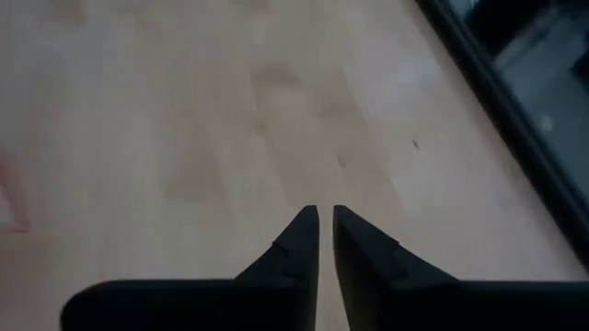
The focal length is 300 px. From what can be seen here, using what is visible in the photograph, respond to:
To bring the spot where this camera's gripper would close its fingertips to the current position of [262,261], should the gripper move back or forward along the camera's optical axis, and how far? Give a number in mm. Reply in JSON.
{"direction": "back", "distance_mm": 44}

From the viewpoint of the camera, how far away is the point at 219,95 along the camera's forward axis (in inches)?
9.91

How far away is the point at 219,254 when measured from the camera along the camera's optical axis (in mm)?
200

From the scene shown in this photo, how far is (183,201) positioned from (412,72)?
0.25 meters

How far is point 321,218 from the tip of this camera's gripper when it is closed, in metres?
0.11

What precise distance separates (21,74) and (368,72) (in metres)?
0.29

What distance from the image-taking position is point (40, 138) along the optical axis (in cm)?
21.3

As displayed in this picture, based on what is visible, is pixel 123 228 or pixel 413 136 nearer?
pixel 123 228

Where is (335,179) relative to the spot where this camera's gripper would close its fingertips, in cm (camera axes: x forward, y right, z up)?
(12.7, 1.9, 0.8)

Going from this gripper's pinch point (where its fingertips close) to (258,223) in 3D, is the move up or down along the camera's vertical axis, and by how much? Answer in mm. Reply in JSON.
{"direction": "down", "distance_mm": 22}

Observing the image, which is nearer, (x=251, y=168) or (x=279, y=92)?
(x=251, y=168)

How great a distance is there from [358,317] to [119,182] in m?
0.20

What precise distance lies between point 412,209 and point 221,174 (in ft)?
0.49

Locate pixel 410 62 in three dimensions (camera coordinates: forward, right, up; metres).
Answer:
(0.303, 0.116, 0.106)

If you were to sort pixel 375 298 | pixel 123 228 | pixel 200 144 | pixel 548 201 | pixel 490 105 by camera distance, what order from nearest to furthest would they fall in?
pixel 375 298 → pixel 123 228 → pixel 200 144 → pixel 548 201 → pixel 490 105

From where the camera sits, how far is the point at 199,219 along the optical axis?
0.21 metres

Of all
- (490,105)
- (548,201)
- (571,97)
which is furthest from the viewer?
(571,97)

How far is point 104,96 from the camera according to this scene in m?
0.23

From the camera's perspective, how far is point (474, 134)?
277mm

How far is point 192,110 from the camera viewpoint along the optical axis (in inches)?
9.51

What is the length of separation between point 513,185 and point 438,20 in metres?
0.19

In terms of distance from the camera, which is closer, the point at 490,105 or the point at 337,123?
the point at 337,123

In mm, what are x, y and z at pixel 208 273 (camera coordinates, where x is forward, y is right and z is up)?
(194, -58, -70)

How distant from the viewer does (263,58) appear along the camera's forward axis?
276 mm

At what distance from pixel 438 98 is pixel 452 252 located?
147mm

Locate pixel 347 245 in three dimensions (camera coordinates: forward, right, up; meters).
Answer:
(0.085, 0.014, -0.023)

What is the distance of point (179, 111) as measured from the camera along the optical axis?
0.785 feet
